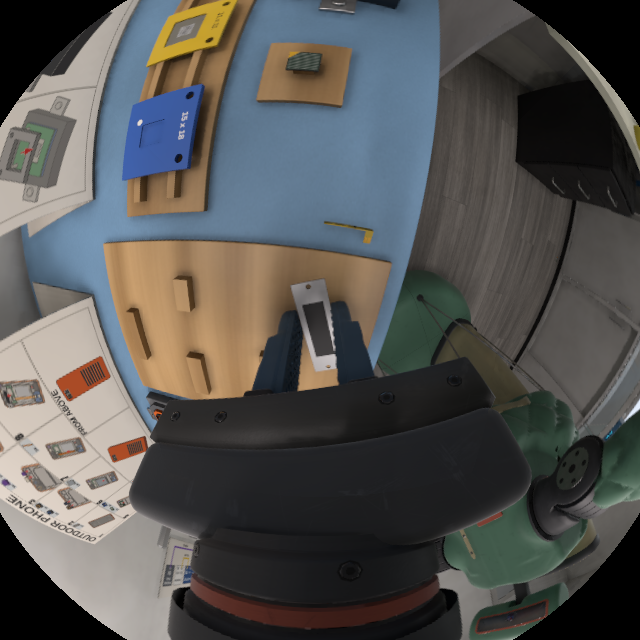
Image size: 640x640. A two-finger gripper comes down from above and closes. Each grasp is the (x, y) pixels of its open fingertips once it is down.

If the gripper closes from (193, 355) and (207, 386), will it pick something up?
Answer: No

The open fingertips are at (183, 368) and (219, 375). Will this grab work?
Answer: Yes

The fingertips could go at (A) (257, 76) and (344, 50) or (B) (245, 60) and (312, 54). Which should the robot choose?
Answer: A

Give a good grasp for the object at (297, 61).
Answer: [[270, 68], [340, 69]]

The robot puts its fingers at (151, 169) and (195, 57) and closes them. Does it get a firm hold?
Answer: No

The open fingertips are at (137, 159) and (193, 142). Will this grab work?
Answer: No

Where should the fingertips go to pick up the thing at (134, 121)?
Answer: [[121, 156], [222, 130]]

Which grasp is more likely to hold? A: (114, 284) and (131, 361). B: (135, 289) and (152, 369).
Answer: B

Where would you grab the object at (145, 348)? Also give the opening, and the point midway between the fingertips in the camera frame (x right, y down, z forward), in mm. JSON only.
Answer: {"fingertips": [[128, 330], [153, 336]], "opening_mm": 33, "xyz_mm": [-160, 12, 156]}

